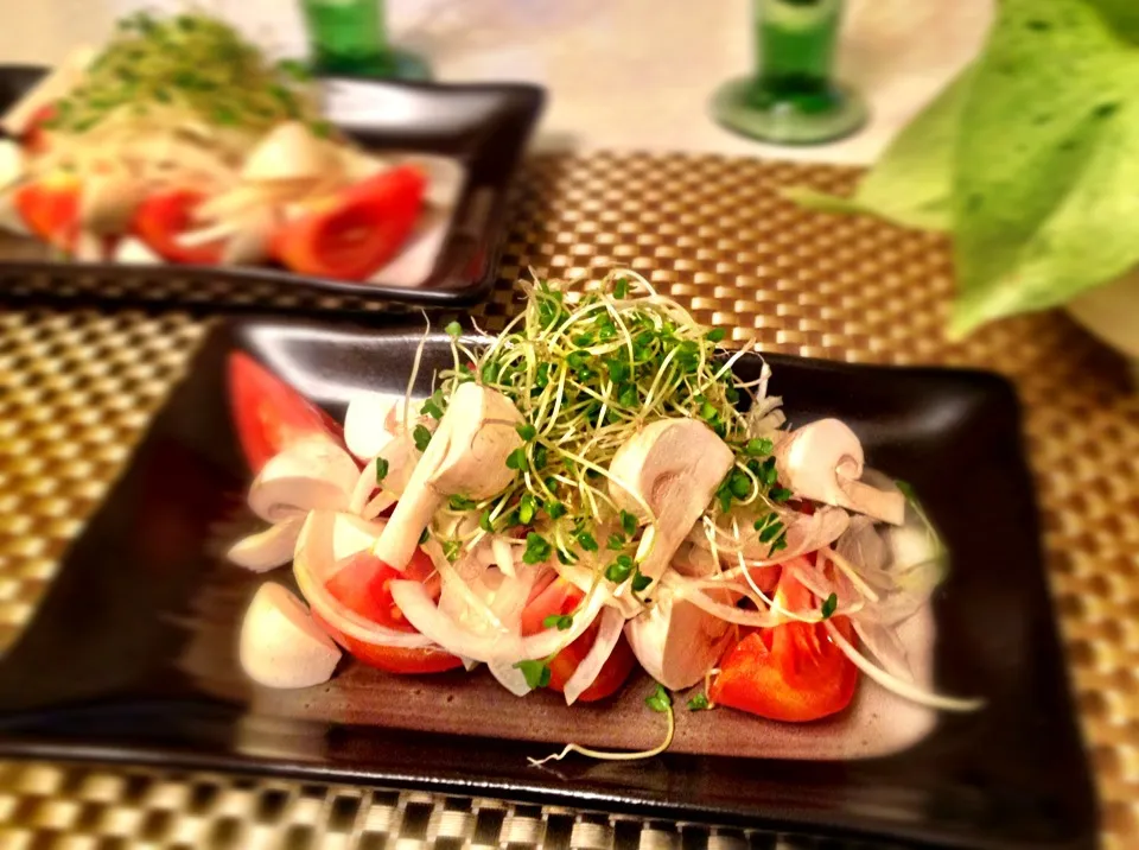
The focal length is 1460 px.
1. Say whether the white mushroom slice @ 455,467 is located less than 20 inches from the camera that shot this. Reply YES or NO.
YES.
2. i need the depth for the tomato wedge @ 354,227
19.7 inches.
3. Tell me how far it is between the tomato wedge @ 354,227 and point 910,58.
9.9 inches.
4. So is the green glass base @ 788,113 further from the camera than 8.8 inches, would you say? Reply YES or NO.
YES.
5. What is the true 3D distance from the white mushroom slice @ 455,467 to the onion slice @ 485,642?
1.7 inches.
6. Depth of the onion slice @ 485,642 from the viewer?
13.7 inches.
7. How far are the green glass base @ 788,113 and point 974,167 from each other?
7.5 inches.
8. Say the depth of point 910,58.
23.7 inches.
